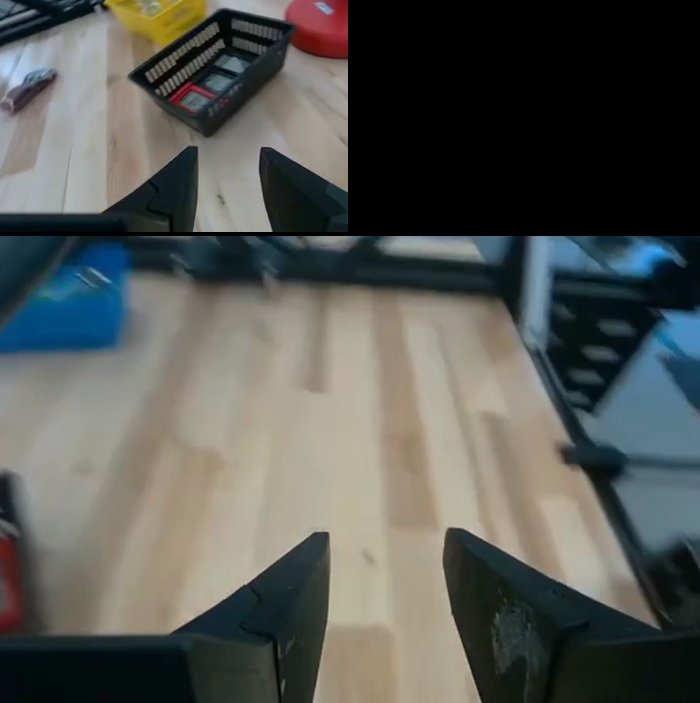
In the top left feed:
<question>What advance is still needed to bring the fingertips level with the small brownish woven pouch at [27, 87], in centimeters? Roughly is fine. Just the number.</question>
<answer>30</answer>
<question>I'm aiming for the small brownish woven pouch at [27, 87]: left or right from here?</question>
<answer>left</answer>
